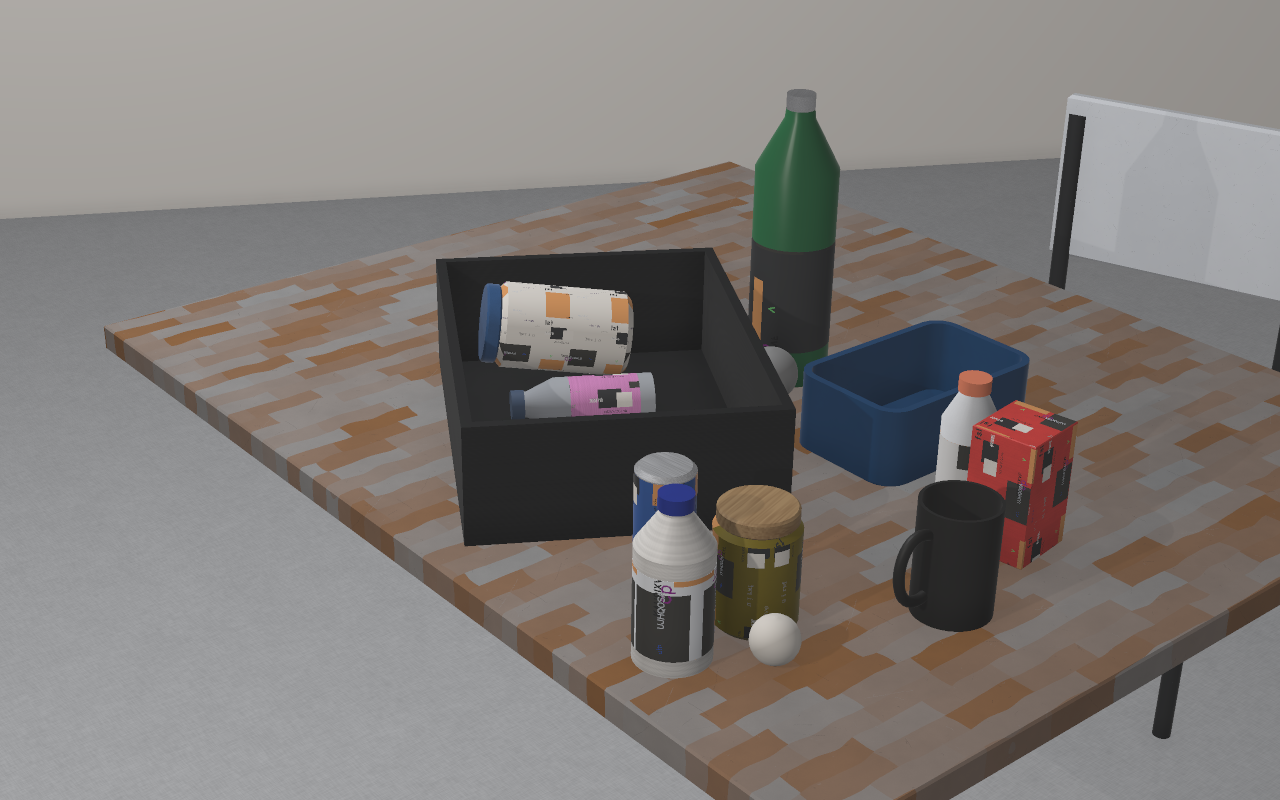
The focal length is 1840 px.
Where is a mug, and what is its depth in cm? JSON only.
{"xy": [953, 556], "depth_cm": 151.9}
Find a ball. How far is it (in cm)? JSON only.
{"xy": [775, 639], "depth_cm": 147.5}
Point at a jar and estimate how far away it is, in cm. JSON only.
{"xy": [555, 328], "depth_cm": 183.2}
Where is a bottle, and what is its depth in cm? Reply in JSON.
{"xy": [673, 588], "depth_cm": 144.5}
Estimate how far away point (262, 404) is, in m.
1.915
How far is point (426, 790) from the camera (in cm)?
268.4
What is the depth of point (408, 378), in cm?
197.7
